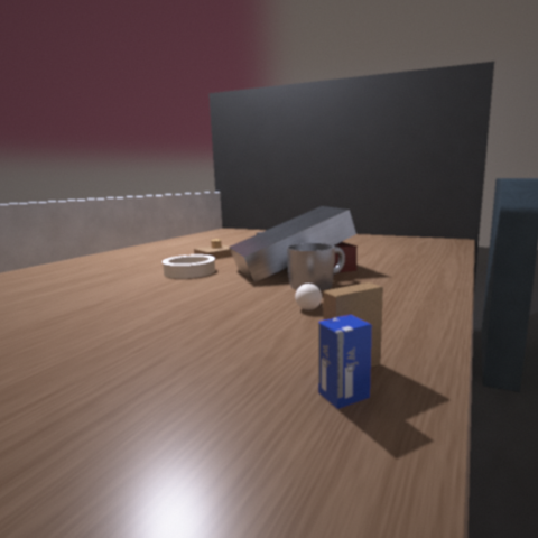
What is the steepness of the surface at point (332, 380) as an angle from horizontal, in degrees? 90
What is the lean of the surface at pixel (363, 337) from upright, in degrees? 0
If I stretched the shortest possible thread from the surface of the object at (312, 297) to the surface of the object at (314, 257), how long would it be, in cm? 4
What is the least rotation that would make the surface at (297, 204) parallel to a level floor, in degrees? 90
